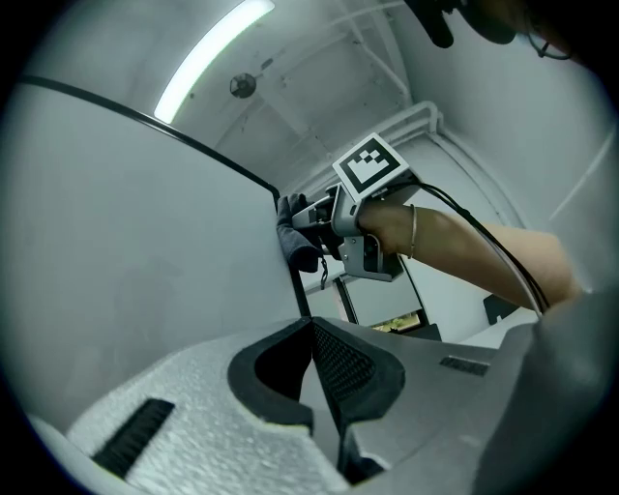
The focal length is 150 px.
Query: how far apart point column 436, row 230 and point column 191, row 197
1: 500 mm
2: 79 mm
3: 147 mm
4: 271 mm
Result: 4
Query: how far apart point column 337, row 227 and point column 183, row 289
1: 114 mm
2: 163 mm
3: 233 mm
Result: 2
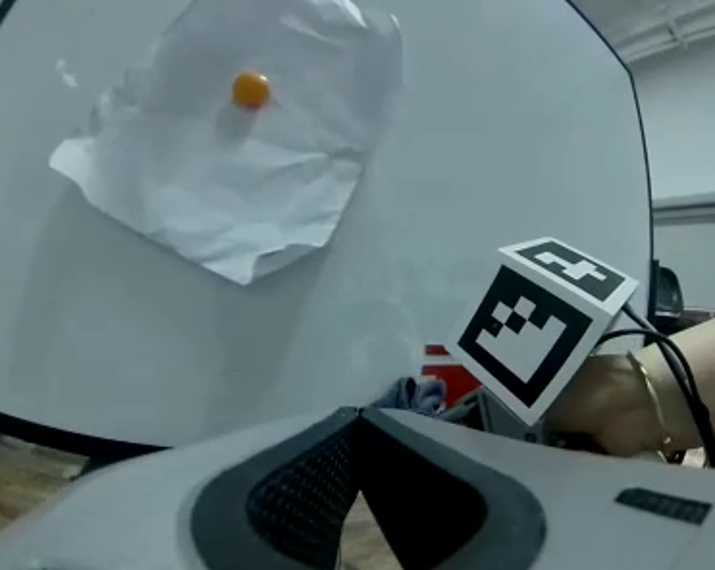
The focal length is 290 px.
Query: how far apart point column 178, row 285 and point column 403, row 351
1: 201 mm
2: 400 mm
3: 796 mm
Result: 1
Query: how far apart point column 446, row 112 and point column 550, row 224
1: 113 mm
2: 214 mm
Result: 2
